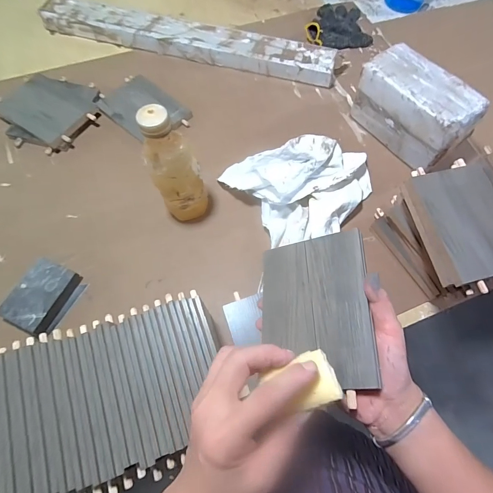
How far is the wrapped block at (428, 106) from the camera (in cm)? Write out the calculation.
Endpoints: (363, 65), (462, 141)
True size ≈ 23.5 cm
Size in pixels = sqrt((462 - 363)^2 + (141 - 65)^2) = 125 px
Focal length ≈ 330 px
Distance = focal length * true size / size in pixels = 330 * 23.5 / 125 = 62.0 cm
